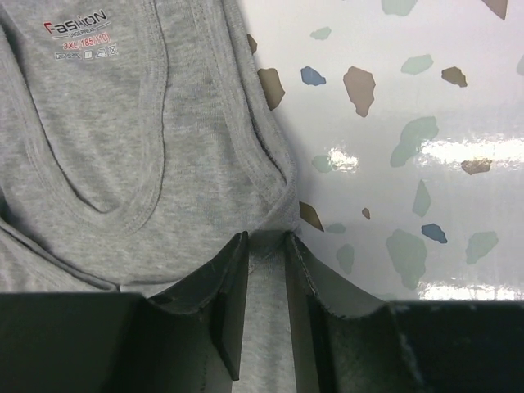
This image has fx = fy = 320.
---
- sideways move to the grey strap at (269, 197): Right by 0.2 centimetres
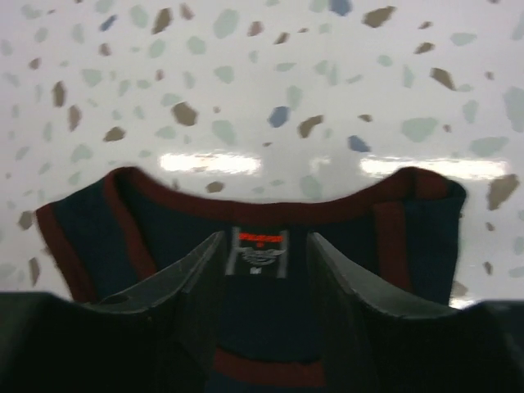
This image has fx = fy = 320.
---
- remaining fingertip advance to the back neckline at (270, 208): 5.9 centimetres
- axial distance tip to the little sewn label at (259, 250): 3.8 centimetres
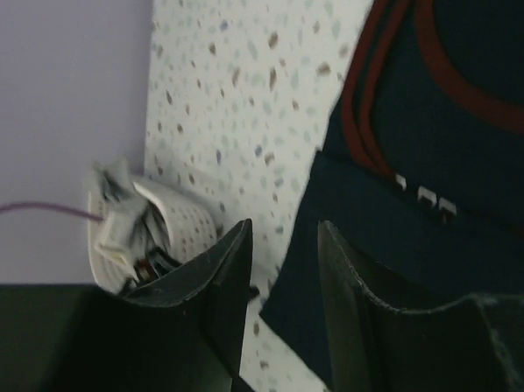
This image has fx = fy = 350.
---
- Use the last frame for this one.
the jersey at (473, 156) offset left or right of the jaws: Right by 14.2 centimetres
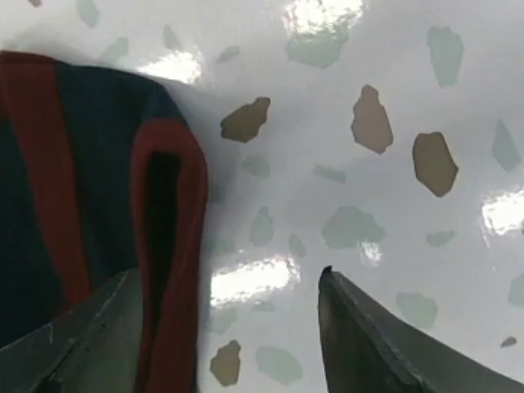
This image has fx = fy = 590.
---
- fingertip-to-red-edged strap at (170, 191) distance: 5.9 centimetres
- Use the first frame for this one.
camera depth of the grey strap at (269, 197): 15.2 centimetres
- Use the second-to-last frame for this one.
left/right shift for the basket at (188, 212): Left by 13.5 centimetres
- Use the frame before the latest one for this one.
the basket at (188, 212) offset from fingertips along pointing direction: 19.5 centimetres
